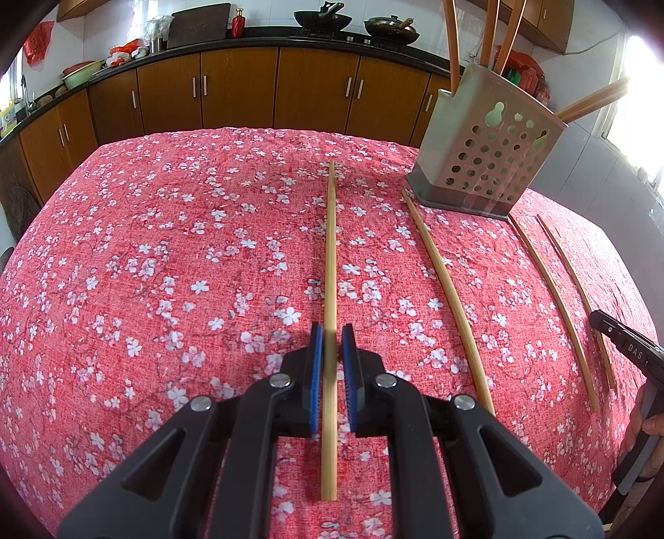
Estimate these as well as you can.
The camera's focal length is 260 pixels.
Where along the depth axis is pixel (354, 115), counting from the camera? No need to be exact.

45 inches

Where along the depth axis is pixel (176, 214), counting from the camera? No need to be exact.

7 inches

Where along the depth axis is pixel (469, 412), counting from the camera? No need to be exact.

2 inches

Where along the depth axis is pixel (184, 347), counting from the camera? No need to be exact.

4 inches

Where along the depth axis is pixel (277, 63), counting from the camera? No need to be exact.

35 inches

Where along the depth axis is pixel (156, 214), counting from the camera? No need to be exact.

7 inches

